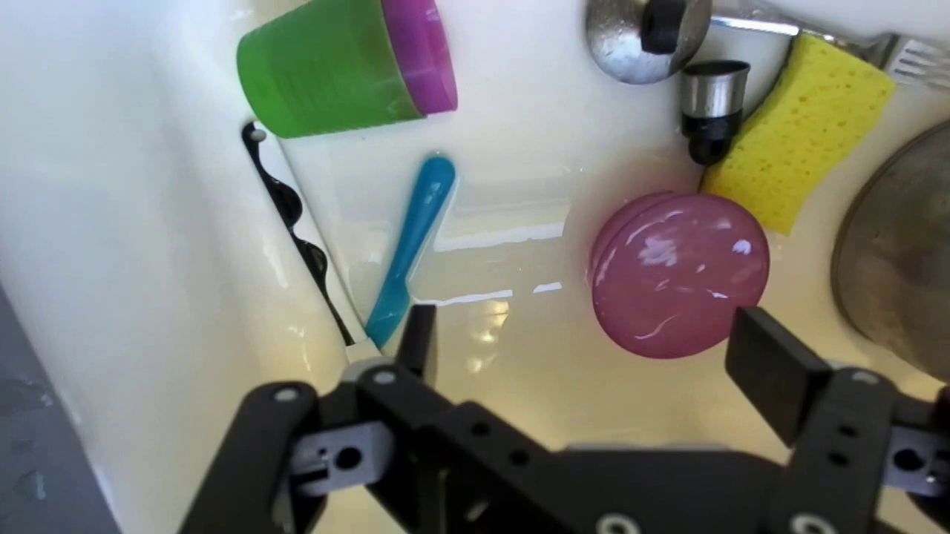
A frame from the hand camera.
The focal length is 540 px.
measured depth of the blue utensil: 375 millimetres.
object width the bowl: 121 millimetres.
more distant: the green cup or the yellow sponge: The yellow sponge.
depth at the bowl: 354 millimetres.
